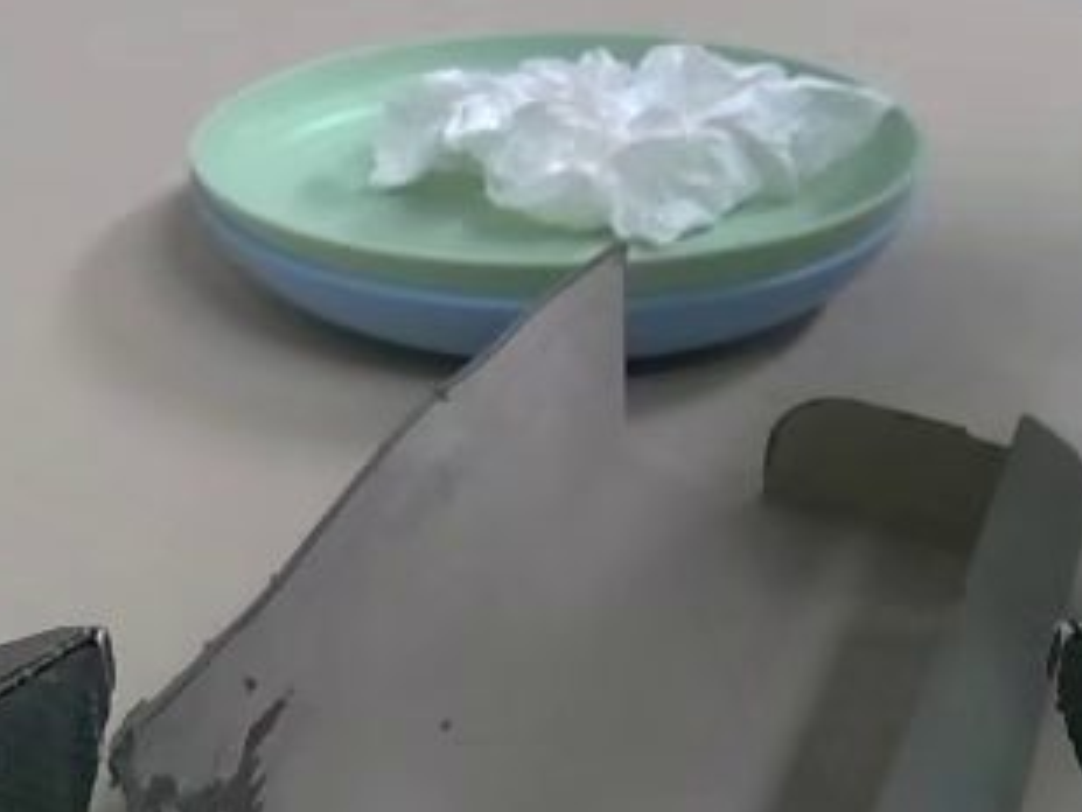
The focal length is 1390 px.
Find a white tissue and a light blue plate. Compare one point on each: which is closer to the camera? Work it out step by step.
White tissue: at (646, 148), depth ~ 29.8 cm
Light blue plate: at (428, 320), depth ~ 27.0 cm
Compare the depths: 27.0 < 29.8
Closer to the camera: light blue plate
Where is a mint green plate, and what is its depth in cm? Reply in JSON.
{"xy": [278, 155], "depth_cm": 34.9}
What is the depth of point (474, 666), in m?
0.195
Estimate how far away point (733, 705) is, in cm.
20.2
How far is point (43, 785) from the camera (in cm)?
8.7
